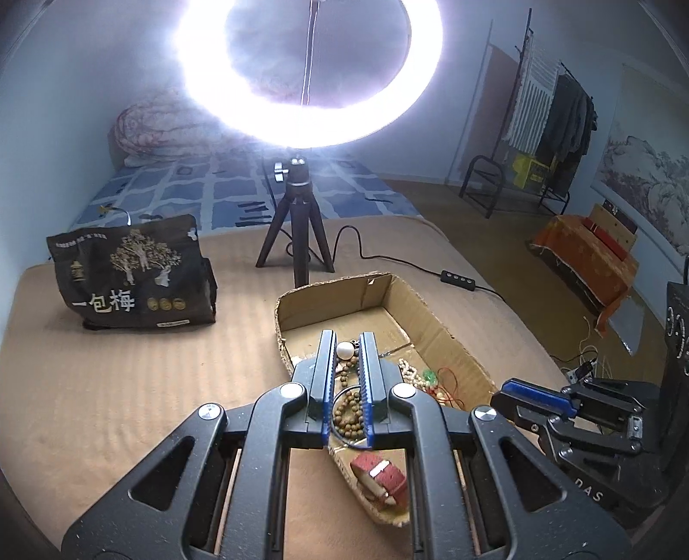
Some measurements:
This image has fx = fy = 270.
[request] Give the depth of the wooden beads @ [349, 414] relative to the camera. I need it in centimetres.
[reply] 24.8 centimetres.
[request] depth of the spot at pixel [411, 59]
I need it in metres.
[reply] 0.200 metres.
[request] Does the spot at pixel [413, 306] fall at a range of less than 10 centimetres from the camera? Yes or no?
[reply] No.
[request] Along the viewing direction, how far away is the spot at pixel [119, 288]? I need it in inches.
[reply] 9.3 inches.
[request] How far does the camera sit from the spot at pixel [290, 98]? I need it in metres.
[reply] 0.219 metres.
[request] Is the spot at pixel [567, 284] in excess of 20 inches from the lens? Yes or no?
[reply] Yes.
